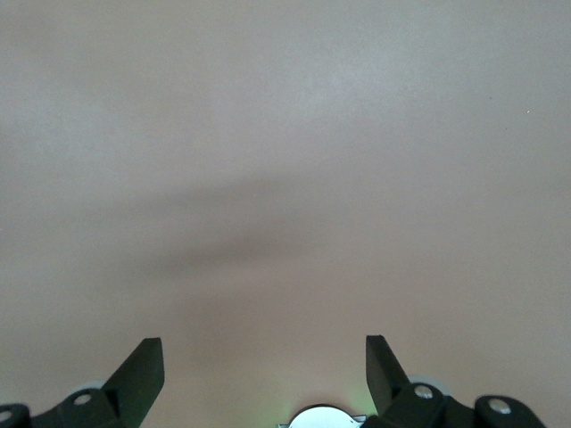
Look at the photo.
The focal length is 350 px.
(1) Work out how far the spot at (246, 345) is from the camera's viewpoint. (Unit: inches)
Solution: 27 inches
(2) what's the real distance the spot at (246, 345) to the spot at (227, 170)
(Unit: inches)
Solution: 14 inches
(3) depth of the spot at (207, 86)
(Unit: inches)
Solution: 22 inches
